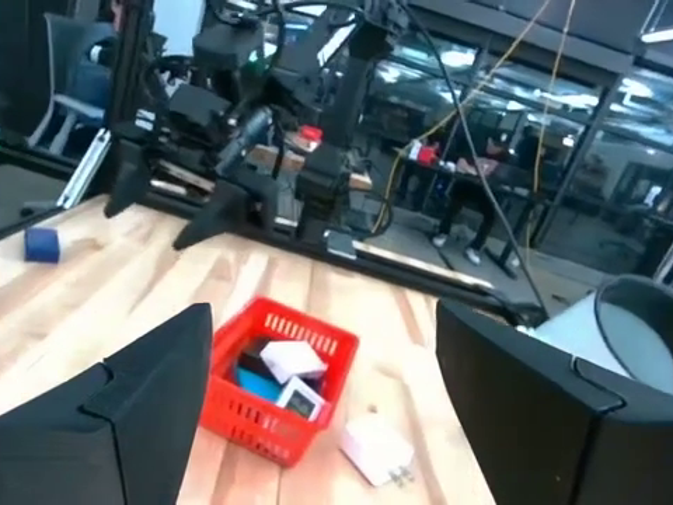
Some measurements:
Q: From where the camera stands, is the spot at pixel (426, 77) or the spot at pixel (478, 449) closer?
(A) the spot at pixel (478, 449) (B) the spot at pixel (426, 77)
A: (A) the spot at pixel (478, 449)
Q: how far apart the spot at pixel (275, 91) and the spot at pixel (453, 296)
(A) 48.6 cm (B) 24.7 cm
A: (A) 48.6 cm
Q: The spot at pixel (453, 296) vs the spot at pixel (167, 327): is the first one nearer the camera?
(A) No (B) Yes
A: (A) No
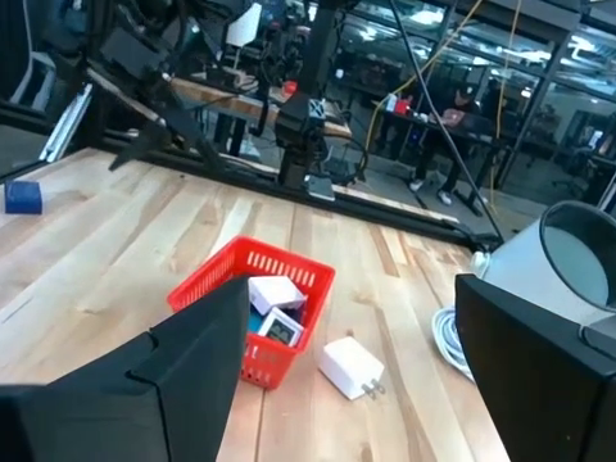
Q: From where the camera stands, is the spot at pixel (587, 45) or the spot at pixel (492, 425) closer?
(A) the spot at pixel (587, 45) (B) the spot at pixel (492, 425)
A: (B) the spot at pixel (492, 425)
Q: how far apart the spot at pixel (189, 392) and the spot at pixel (302, 121)
(A) 15.1 cm (B) 66.2 cm (C) 7.2 cm (D) 31.6 cm
A: (B) 66.2 cm
Q: The spot at pixel (302, 121) vs the spot at pixel (125, 362): is the first one nearer the camera?
(A) No (B) Yes
A: (A) No
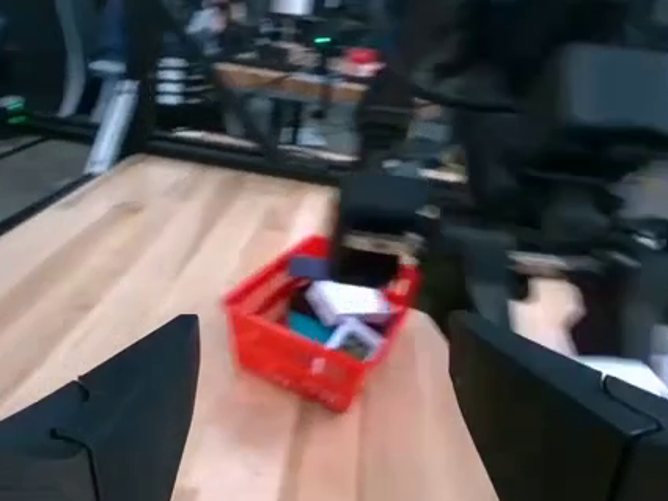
Q: From where the camera stands, is the spot at pixel (3, 415) or the spot at pixel (283, 93) closer?
(A) the spot at pixel (3, 415) (B) the spot at pixel (283, 93)
A: (A) the spot at pixel (3, 415)
Q: how far apart the spot at pixel (283, 93) and the spot at pixel (473, 366)
(A) 366.1 cm (B) 79.0 cm (C) 787.9 cm (D) 170.1 cm
A: (D) 170.1 cm
Q: The spot at pixel (168, 390) vs the spot at pixel (300, 5): is the first one nearer the camera?
(A) No (B) Yes
A: (B) Yes
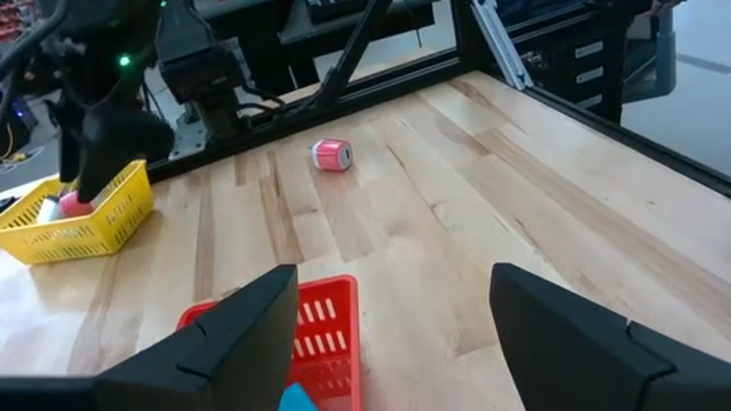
Q: From where the camera stands, is the spot at pixel (709, 10) or the spot at pixel (380, 240) closer?
(A) the spot at pixel (380, 240) (B) the spot at pixel (709, 10)
A: (A) the spot at pixel (380, 240)
Q: how far apart the spot at pixel (709, 10) and the spot at pixel (449, 390)
(A) 474.5 cm (B) 692.0 cm (C) 223.2 cm (D) 325.4 cm
A: (D) 325.4 cm
Q: The spot at pixel (200, 167) vs the spot at pixel (449, 390): is the first one nearer the camera?
(A) Yes (B) No
A: (B) No
